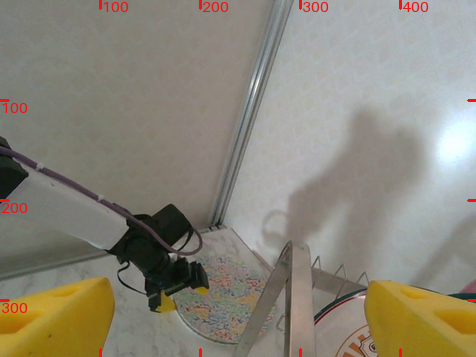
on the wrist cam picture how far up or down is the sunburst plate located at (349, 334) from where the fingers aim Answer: Down: 192 millimetres.
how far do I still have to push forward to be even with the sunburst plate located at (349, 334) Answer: 134 millimetres.
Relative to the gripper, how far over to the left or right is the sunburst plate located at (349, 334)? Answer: Right: 111 millimetres.
